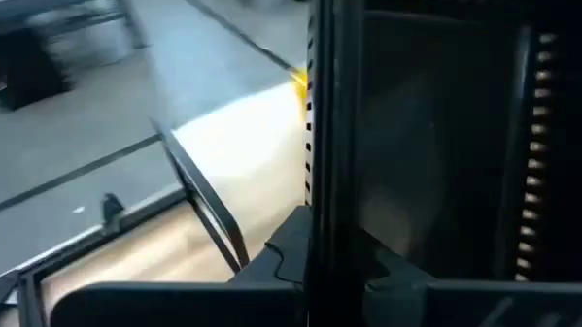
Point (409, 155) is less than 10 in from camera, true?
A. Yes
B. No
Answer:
A
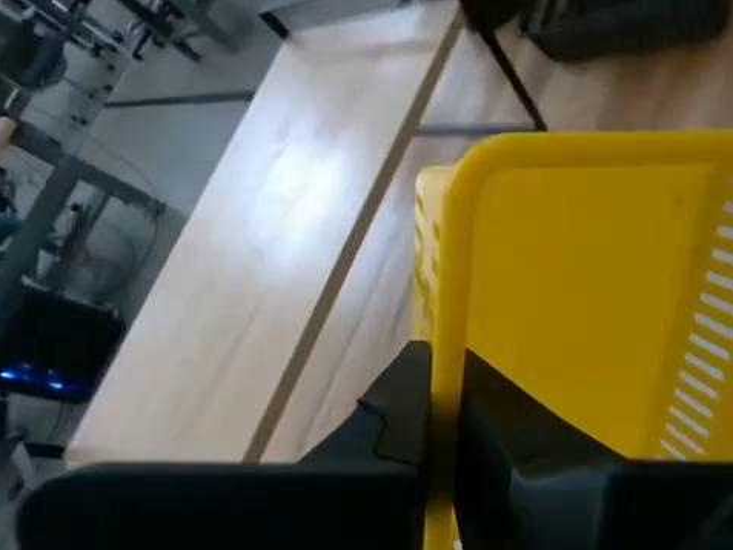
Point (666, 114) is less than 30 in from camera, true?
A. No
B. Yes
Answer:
B
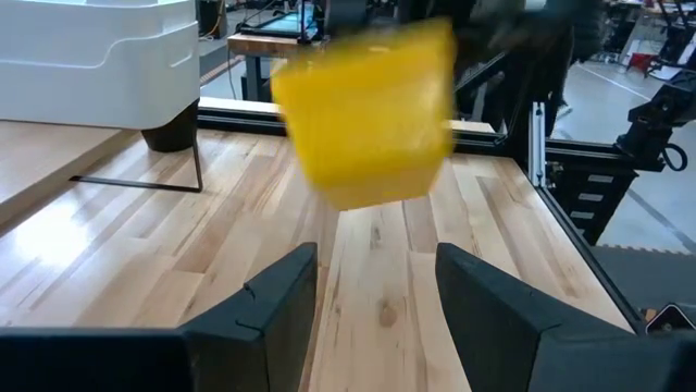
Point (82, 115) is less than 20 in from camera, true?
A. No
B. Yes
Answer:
B
